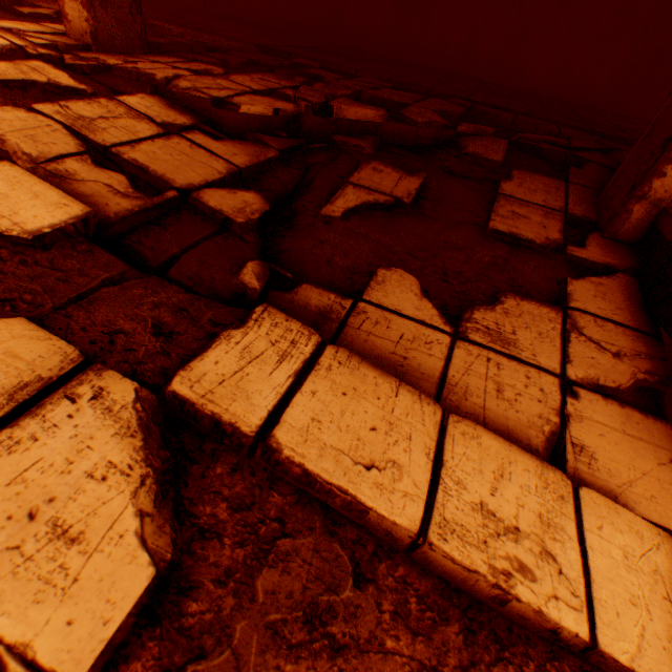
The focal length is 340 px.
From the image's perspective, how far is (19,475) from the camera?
2.52 ft

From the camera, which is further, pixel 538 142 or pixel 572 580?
pixel 538 142

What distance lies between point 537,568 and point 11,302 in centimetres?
190

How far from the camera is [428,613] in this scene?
960mm

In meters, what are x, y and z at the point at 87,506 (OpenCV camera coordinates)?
(-0.57, 0.39, 0.77)

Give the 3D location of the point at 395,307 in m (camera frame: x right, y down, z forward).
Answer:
(0.33, -0.16, 1.87)

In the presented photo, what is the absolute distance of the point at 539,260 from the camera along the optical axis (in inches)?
92.4

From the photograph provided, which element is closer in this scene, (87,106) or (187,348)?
(187,348)

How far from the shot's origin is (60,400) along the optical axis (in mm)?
906

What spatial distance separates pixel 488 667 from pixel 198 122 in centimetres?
333

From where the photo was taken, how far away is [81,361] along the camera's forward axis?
1004 mm

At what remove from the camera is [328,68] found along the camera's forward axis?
16.6 ft

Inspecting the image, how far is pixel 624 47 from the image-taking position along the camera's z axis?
6938 millimetres

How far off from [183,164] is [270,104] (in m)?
1.19

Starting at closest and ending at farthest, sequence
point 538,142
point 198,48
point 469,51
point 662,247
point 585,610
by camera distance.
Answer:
point 585,610 → point 662,247 → point 538,142 → point 198,48 → point 469,51

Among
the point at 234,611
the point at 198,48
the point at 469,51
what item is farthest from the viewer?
the point at 469,51

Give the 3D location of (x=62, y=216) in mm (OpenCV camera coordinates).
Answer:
(-1123, -489, 1380)

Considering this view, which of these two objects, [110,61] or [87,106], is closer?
[87,106]

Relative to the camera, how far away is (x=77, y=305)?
120 centimetres

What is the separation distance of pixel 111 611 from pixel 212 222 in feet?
5.65

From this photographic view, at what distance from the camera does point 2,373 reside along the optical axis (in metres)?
0.90

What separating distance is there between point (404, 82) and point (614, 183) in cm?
362

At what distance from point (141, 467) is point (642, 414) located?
2095mm
